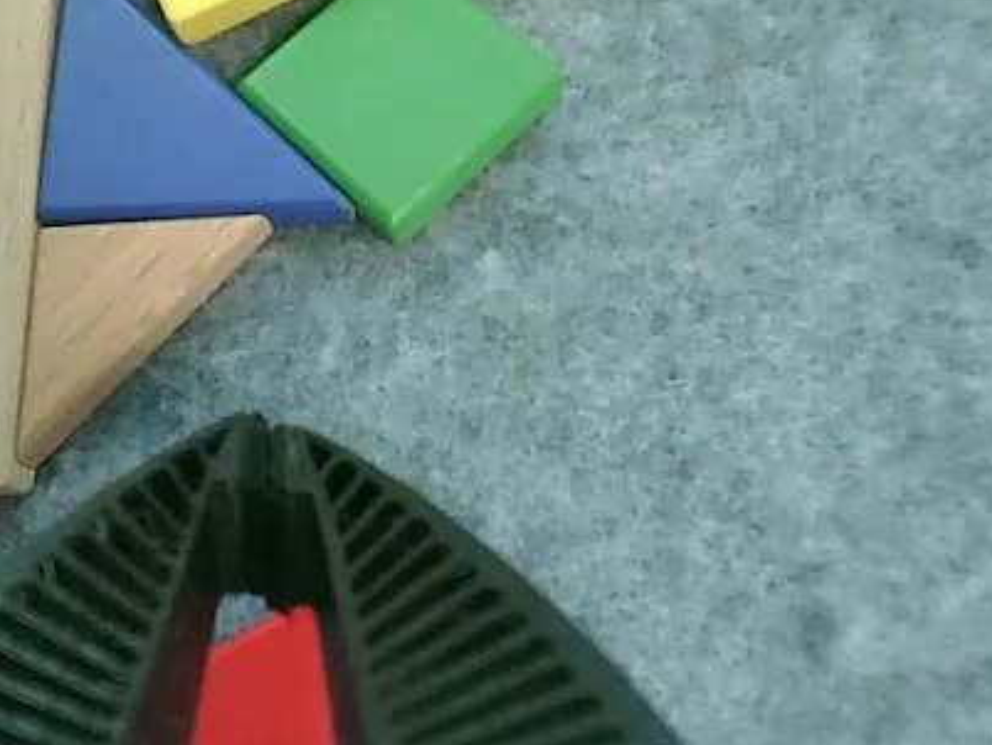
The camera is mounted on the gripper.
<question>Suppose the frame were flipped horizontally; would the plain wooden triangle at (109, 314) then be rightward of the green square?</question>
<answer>yes</answer>
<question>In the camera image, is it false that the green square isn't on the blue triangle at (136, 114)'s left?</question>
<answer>no</answer>
